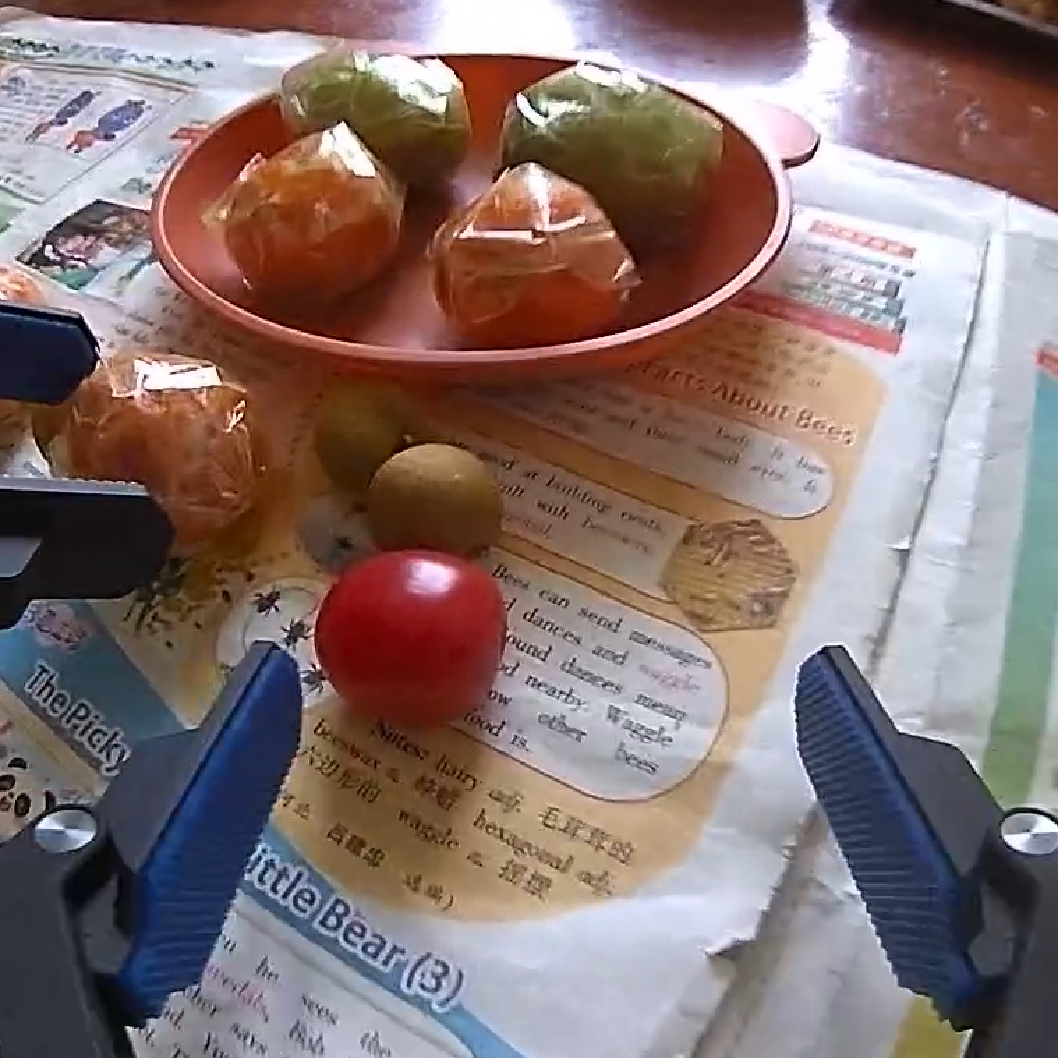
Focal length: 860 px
The red tomato located at <407, 634> is approximately 28 mm in width.
Weighing the orange plate against the red tomato located at <407, 634> for camera distance, the nearer is the red tomato.
Measured from the camera, the newspaper located at <455, 1000> is 105 mm away.
